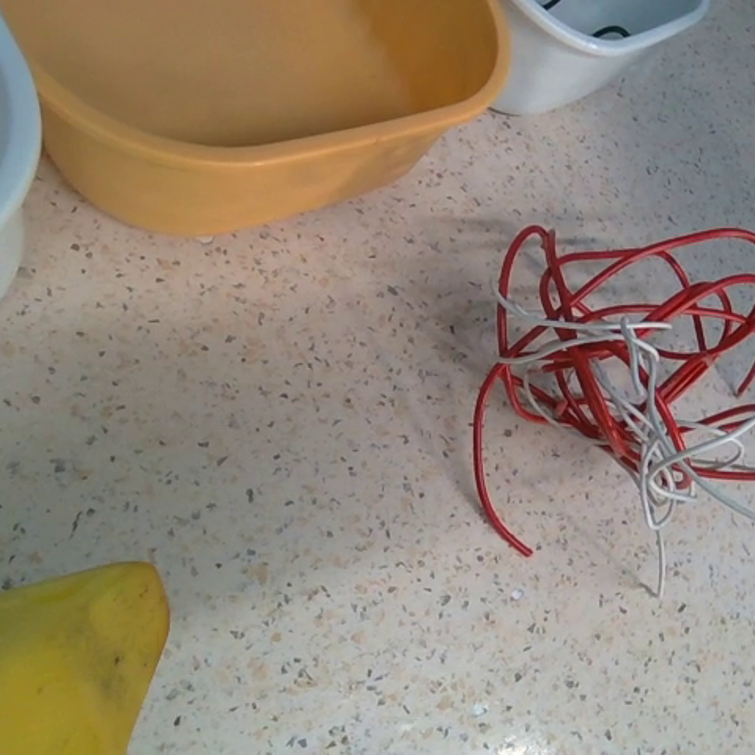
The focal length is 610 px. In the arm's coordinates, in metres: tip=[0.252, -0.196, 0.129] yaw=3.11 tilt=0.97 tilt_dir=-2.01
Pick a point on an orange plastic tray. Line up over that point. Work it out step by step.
Orange plastic tray: at (200, 117)
Going straight down, the gripper lands at: (278, 613)
Offset right in the image ~ -0.050 m
Offset up in the image ~ 0.170 m
Image right, in the arm's axes = (cos(yaw), sin(yaw)) = (cos(3.11), sin(3.11)) = (-1.000, 0.032)
Image up, in the arm's axes = (-sin(yaw), cos(yaw)) = (-0.032, -1.000)
Move = offset right * image right + offset up * image up = -0.050 * (-1.000, 0.032) + 0.170 * (-0.032, -1.000) = (0.045, -0.172) m
Goal = tip + move = (0.252, -0.196) + (0.045, -0.172) = (0.297, -0.368) m
Length of the move = sqrt(0.045**2 + (-0.172)**2) = 0.178 m
Lined up to begin with (within 0.02 m)? 0.178 >= 0.02, so no
